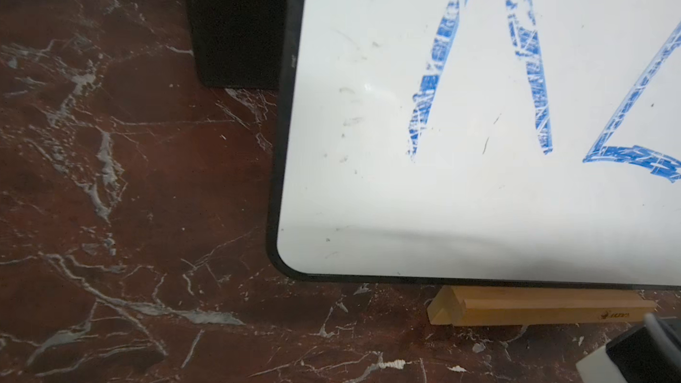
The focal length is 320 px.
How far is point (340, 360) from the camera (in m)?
0.221
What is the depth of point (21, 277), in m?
0.179
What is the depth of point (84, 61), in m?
0.245
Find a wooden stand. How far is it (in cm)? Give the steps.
Pixel: (462, 306)
Edge pixels: (541, 323), (542, 288)
Size in the image = √((542 − 541)² + (323 − 288)²) = 35 px
True size ≈ 2.4 cm
Depth = focal length × true size / size in the image = 320 × 2.4 / 35 = 21.9 cm
